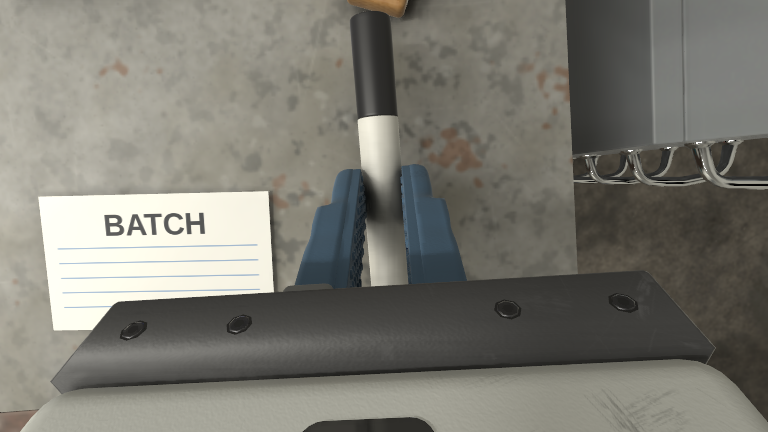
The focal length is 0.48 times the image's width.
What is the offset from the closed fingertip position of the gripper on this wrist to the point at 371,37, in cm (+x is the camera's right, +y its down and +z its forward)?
(-0.5, -5.8, -1.4)

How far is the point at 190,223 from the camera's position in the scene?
0.209 metres

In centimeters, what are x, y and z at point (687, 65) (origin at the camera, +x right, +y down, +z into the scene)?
(21.0, -10.4, 26.4)

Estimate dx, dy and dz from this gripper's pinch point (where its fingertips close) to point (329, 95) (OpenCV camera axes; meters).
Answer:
(-0.029, -0.052, 0.039)

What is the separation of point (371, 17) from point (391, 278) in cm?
10.4

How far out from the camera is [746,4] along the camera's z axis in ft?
0.850

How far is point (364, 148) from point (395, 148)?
1.3 centimetres

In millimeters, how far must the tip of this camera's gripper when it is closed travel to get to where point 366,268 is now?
64

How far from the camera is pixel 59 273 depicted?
213mm

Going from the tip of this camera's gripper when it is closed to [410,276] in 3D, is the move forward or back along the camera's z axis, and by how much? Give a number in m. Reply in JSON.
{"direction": "back", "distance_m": 0.062}

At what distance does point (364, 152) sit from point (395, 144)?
13 millimetres

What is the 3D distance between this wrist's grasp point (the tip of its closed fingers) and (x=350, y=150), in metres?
0.051

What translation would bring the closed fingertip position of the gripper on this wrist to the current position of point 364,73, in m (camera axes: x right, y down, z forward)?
(-0.007, -0.044, -0.012)

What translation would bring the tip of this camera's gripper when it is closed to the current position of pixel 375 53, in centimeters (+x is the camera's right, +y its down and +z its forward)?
(-0.3, -5.2, -1.4)

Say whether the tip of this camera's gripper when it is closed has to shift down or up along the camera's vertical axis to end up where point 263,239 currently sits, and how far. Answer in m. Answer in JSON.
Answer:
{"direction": "down", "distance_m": 0.025}

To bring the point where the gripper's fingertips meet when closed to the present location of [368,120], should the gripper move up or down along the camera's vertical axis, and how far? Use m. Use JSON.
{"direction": "up", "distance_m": 0.026}

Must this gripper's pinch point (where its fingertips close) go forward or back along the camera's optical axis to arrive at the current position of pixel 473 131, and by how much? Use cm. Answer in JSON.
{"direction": "forward", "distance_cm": 3.9}

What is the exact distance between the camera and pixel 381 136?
0.153 meters

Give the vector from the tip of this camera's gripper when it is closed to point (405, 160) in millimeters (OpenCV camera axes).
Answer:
(12, -18, 42)

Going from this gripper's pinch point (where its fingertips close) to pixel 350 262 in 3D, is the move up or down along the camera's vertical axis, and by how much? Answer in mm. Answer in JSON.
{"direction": "down", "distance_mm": 25}
